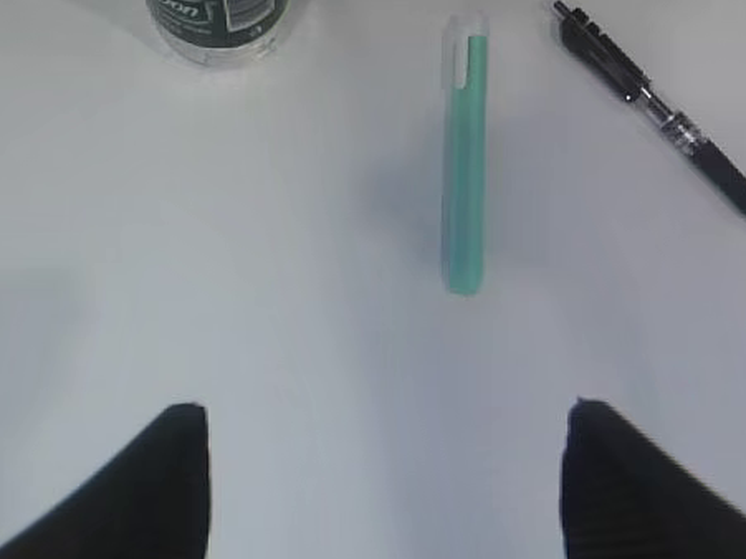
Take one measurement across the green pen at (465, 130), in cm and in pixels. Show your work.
Actual size: about 13.1 cm
Edge pixels: (464, 295), (466, 17)
Apparent size = sqrt((466 - 464)^2 + (295 - 17)^2) = 278 px
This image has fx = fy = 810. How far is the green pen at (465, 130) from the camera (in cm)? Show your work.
Depth = focal length * actual size / apparent size = 810 * 13.1 / 278 = 38.2 cm
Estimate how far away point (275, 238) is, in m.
0.35
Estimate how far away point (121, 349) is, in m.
0.33
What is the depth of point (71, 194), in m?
0.34
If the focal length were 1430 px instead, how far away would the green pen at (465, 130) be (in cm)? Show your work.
Depth = focal length * actual size / apparent size = 1430 * 13.1 / 278 = 67.4 cm
